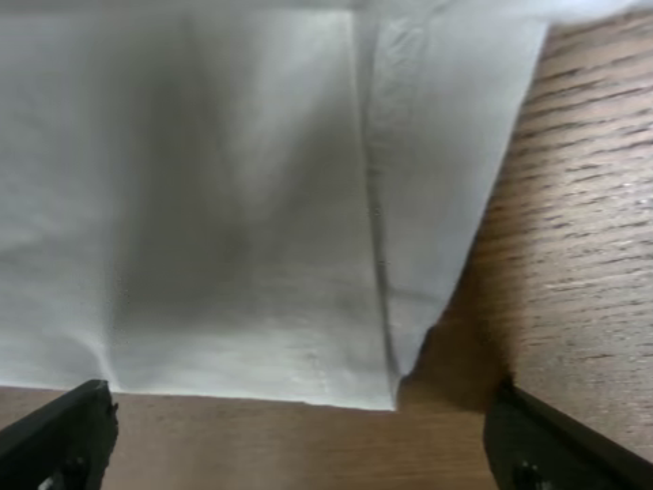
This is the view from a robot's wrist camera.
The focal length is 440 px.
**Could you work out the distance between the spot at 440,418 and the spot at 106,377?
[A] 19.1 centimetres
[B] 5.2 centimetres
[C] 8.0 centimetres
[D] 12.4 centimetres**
C

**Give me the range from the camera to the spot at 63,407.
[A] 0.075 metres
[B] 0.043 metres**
A

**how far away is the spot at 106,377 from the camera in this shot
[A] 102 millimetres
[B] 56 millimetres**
A

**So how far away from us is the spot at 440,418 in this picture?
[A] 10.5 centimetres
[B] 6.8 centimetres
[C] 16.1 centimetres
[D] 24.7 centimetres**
A

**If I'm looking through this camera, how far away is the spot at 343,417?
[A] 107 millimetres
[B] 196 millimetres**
A

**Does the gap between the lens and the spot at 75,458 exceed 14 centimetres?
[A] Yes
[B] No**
B

